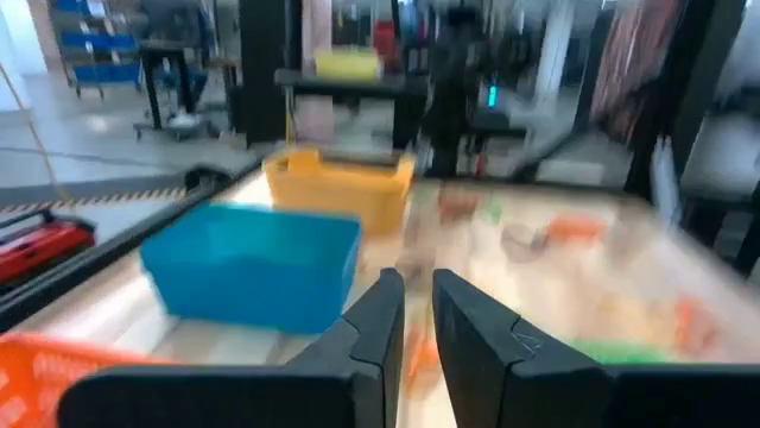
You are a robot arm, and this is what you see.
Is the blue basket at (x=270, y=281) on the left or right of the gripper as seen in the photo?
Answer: left
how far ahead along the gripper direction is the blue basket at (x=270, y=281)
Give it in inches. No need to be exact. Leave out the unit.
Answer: 7
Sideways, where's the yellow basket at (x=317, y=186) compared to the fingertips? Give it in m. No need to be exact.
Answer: 0.10 left
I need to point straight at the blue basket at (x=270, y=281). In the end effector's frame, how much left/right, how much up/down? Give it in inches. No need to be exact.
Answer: 4 left, then 4 down
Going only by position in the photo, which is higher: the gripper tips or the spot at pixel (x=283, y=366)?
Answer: The gripper tips.
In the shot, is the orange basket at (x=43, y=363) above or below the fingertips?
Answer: Below.
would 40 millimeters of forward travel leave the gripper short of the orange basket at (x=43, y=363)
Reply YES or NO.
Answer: YES.
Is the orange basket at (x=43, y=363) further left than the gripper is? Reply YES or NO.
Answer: YES.
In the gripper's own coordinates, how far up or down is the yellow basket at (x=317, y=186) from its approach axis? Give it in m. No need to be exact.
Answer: 0.08 down
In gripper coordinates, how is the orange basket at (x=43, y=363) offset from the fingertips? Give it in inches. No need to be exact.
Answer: 9 left, then 5 down, then 4 forward
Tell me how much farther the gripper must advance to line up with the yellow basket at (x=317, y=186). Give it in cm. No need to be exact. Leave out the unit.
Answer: 39
